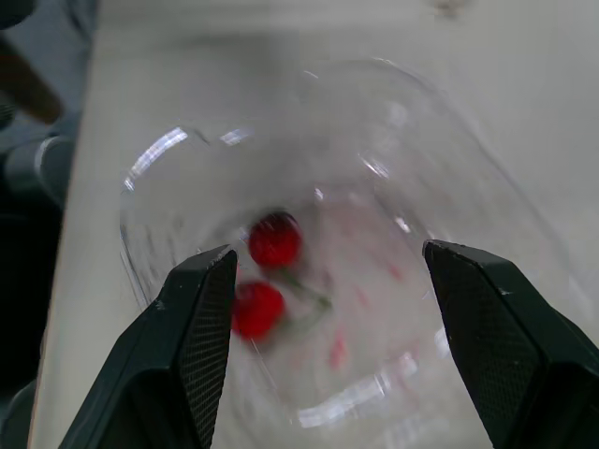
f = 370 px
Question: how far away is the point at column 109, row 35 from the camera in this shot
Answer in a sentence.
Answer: Looking through the camera, the point at column 109, row 35 is about 28.4 cm away.

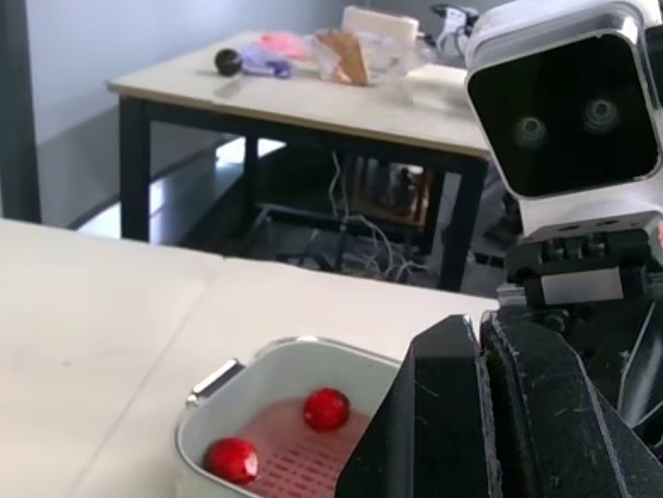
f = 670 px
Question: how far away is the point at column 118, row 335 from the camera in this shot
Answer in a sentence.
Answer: Looking through the camera, the point at column 118, row 335 is about 56.0 cm away.

